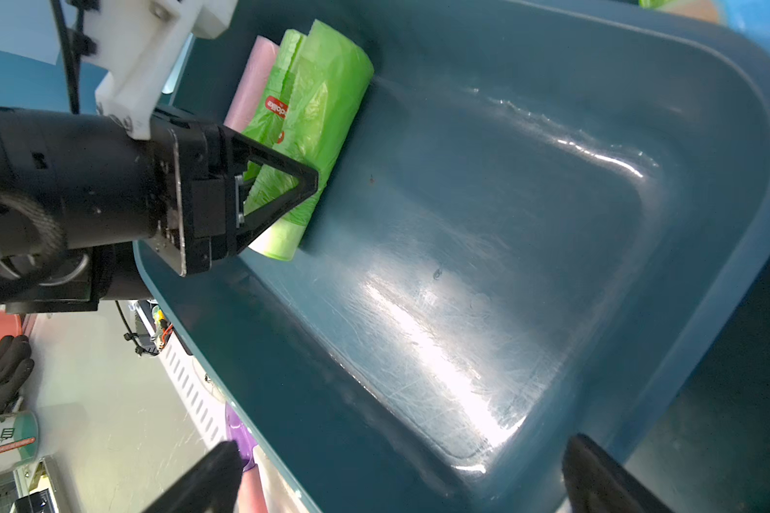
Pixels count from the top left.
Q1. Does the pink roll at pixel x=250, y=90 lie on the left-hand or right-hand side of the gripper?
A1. left

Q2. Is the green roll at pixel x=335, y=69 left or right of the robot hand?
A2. left

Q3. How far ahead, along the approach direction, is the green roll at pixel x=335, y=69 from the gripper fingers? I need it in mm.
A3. 191

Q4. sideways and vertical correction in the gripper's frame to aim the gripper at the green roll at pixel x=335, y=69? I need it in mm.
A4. left by 41, up by 107

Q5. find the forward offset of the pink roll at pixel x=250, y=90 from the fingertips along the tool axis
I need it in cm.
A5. 24

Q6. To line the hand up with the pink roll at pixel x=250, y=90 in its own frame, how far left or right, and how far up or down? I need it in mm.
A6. left by 118, up by 97

